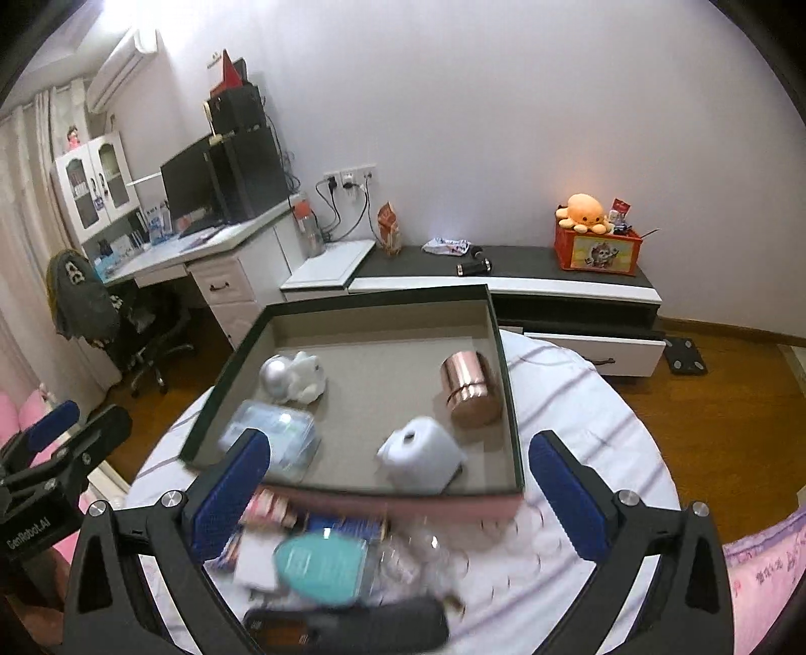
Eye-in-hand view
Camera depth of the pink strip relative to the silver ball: closer.
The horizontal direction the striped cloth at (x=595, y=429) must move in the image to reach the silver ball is left.
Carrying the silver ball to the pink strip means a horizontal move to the right in the frame.
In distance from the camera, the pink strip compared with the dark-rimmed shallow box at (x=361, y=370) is closer.
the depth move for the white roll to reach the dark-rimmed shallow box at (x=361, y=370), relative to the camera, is farther
